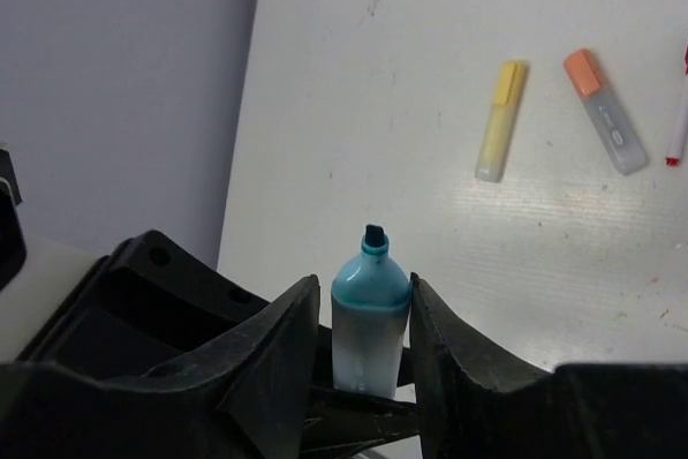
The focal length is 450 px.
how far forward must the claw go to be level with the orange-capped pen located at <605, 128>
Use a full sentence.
The forward distance from the fingertips along the gripper's axis to the orange-capped pen located at <605, 128> is 23.3 centimetres.
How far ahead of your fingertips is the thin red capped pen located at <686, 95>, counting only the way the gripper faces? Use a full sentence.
Moving straight along its axis, the tool tip reaches the level of the thin red capped pen located at <686, 95> after 23.0 centimetres.
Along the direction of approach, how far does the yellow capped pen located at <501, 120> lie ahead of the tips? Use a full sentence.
The approach depth from the fingertips to the yellow capped pen located at <501, 120> is about 28.8 centimetres.
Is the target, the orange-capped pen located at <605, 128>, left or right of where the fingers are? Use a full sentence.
To grasp the orange-capped pen located at <605, 128>, the jaws have to slide right.
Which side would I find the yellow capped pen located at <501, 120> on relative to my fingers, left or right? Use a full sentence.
From the hand's current position, the yellow capped pen located at <501, 120> is to the right.
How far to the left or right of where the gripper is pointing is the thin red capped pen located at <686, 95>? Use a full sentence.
To line the gripper up with the thin red capped pen located at <686, 95>, it needs to move 24.6 centimetres to the right.
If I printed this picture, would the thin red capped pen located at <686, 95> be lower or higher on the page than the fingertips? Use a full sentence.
The thin red capped pen located at <686, 95> is higher in the picture.
